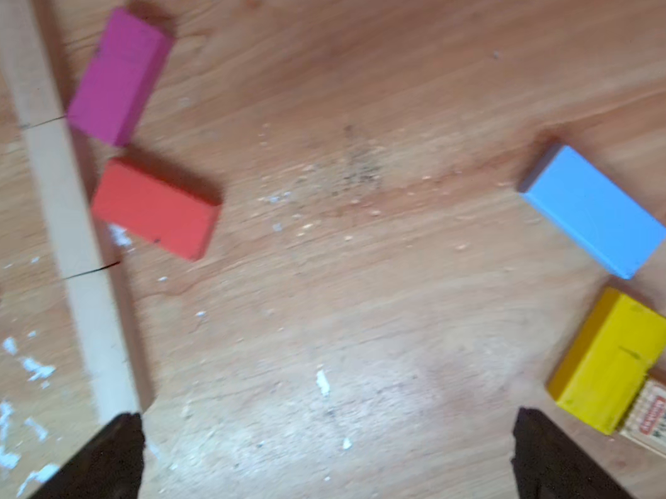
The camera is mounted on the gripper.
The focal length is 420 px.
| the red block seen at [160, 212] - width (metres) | 0.029 |
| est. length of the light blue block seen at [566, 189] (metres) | 0.065 |
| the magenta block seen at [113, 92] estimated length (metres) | 0.060 |
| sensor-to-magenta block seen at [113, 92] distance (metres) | 0.216 |
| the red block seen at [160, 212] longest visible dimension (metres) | 0.064 |
